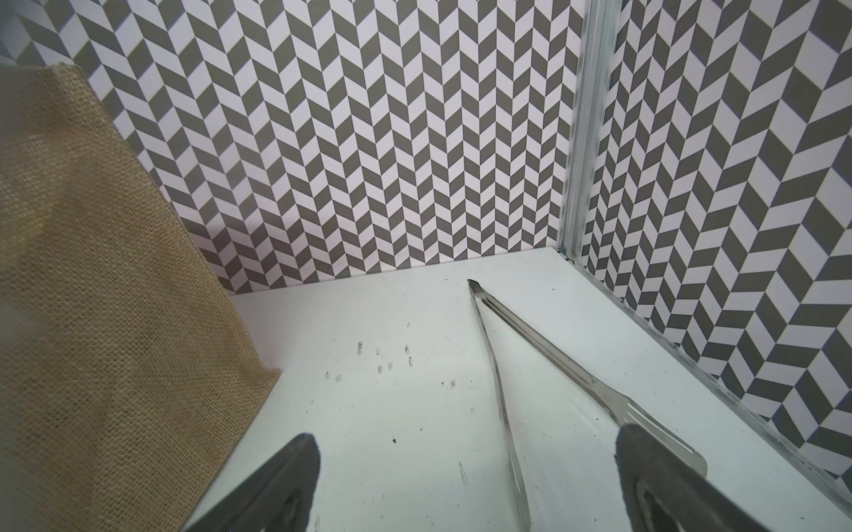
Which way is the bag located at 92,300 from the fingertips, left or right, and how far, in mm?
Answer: Left by 197 mm.
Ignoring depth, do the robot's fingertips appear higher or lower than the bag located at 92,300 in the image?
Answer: Lower.
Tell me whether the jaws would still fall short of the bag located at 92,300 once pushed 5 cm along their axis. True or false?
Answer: True.
